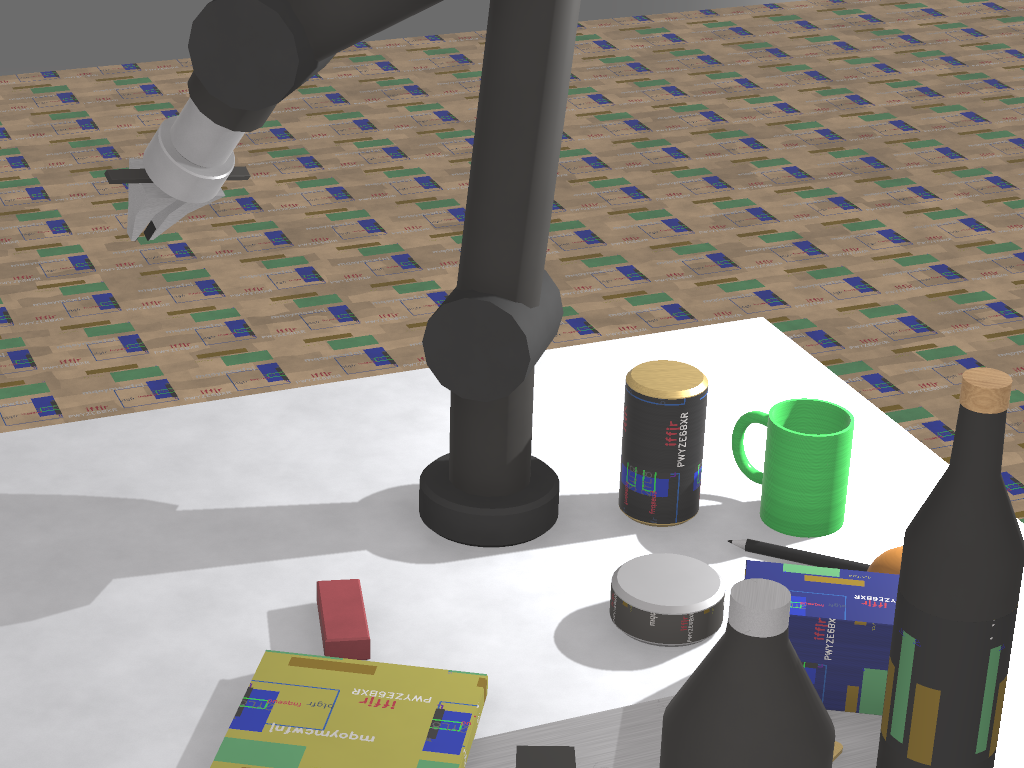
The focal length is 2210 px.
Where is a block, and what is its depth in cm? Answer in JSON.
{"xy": [343, 619], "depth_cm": 161.3}
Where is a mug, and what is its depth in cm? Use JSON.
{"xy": [801, 465], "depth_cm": 175.5}
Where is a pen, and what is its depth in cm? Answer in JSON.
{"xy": [798, 555], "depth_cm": 174.0}
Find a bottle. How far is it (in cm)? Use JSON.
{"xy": [956, 599], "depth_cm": 137.7}
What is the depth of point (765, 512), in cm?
179.7
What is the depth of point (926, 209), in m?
5.02
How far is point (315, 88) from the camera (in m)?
5.67
